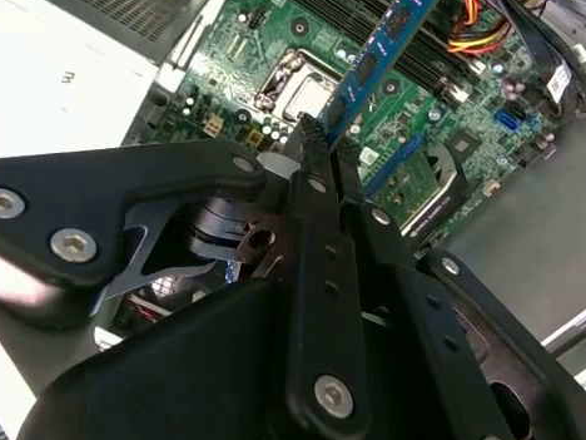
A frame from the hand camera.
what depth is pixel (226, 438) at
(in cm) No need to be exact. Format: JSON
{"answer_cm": 6}
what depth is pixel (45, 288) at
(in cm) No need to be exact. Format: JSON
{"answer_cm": 7}
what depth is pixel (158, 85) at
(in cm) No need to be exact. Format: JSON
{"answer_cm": 34}
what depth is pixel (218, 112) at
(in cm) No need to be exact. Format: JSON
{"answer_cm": 35}
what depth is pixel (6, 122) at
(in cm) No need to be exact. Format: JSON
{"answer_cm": 20}
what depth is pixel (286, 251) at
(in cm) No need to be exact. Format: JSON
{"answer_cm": 10}
